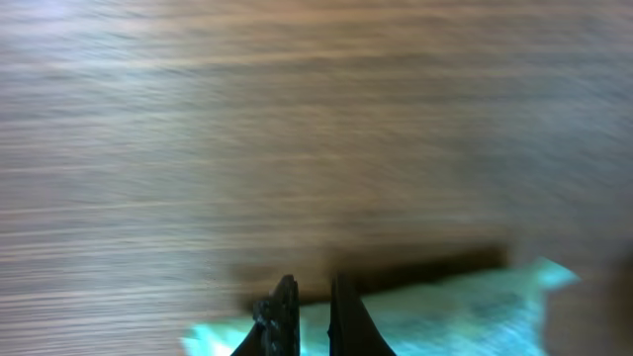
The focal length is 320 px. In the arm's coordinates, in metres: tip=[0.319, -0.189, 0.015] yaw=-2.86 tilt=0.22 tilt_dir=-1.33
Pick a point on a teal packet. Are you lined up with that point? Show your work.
Teal packet: pixel (471, 315)
Going straight down, the gripper lands at: (314, 251)
Offset right in the picture ≈ 0.061 m
Offset up in the picture ≈ -0.025 m
Picture right, in the arm's axes = (cos(yaw), sin(yaw)) = (cos(-2.86), sin(-2.86)) = (-0.961, -0.278)
Picture up, in the arm's axes = (-sin(yaw), cos(yaw)) = (0.278, -0.961)
Move = offset right * picture right + offset up * picture up = 0.061 * (-0.961, -0.278) + (-0.025) * (0.278, -0.961) = (-0.066, 0.007) m
New position = tip + move = (0.319, -0.189) + (-0.066, 0.007) = (0.253, -0.182) m
Distance to move = sqrt((-0.066)^2 + 0.007^2) = 0.066 m
Lined up (within 0.02 m)? 0.066 >= 0.02, so no
